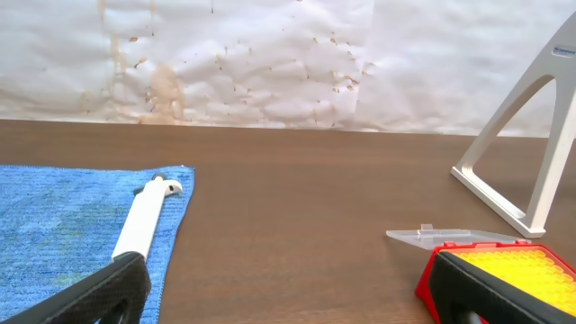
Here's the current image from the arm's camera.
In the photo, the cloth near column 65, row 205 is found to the left of the gripper.
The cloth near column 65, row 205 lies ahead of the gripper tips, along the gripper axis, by 8.1 inches.
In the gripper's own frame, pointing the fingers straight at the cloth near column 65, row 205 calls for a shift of 11.0 inches to the left and 5.1 inches down.
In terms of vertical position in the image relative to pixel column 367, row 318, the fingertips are further up.
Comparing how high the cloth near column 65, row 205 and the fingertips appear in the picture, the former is higher.
